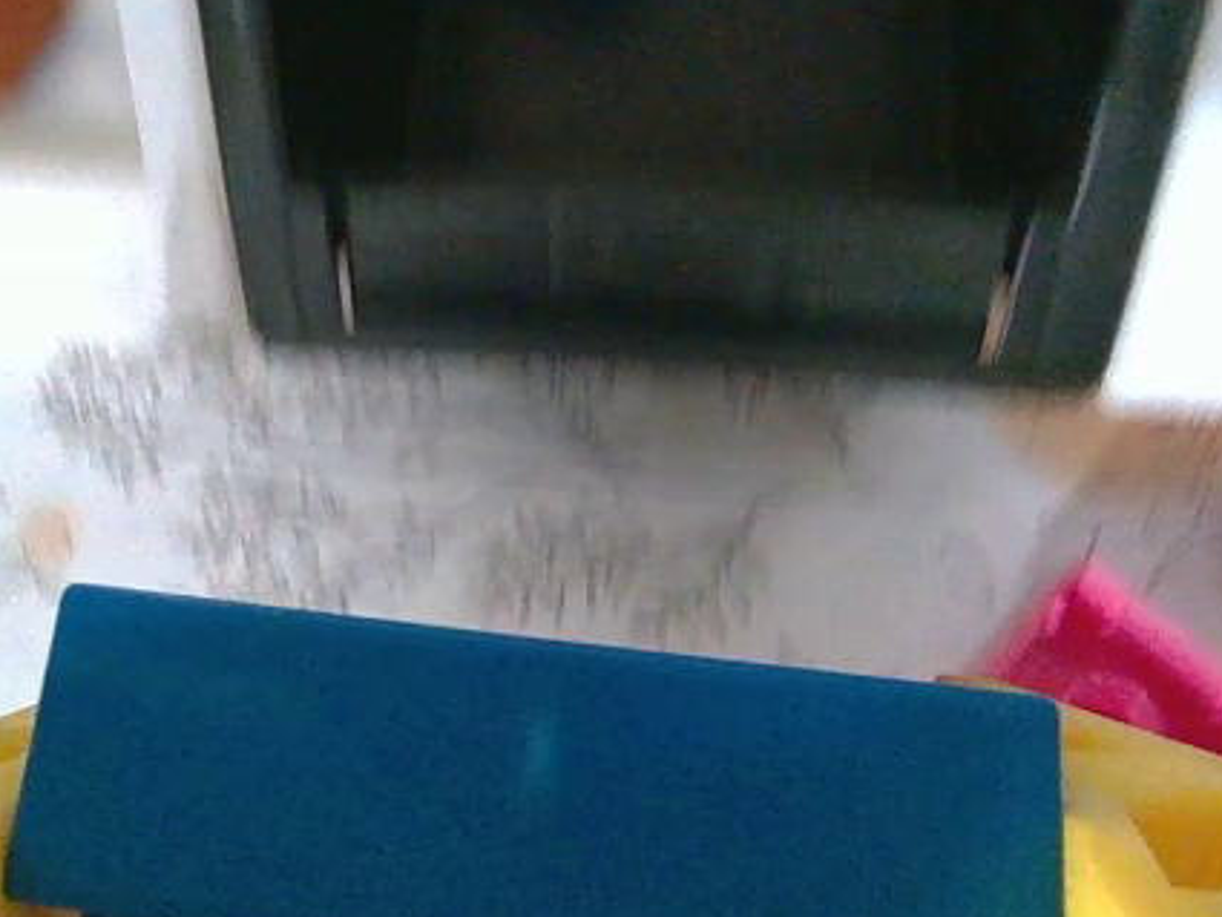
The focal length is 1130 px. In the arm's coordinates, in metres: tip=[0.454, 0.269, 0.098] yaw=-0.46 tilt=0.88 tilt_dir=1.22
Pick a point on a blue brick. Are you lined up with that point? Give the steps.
Blue brick: pixel (533, 791)
Going straight down, the gripper lands at: (525, 757)
Offset right in the picture ≈ 0.004 m
Offset up in the picture ≈ -0.004 m
Picture right, in the arm's axes = (cos(yaw), sin(yaw)) = (cos(-0.46), sin(-0.46)) = (0.896, -0.444)
Picture up, in the arm's axes = (-sin(yaw), cos(yaw)) = (0.444, 0.896)
Move = offset right × picture right + offset up × picture up = 0.004 × (0.896, -0.444) + (-0.004) × (0.444, 0.896) = (0.002, -0.005) m
Target = tip + move = (0.454, 0.269) + (0.002, -0.005) = (0.456, 0.264) m
Length of the move = √(0.002² + (-0.005)²) = 0.005 m
Lined up (within 0.02 m)? 0.005 < 0.02, so yes
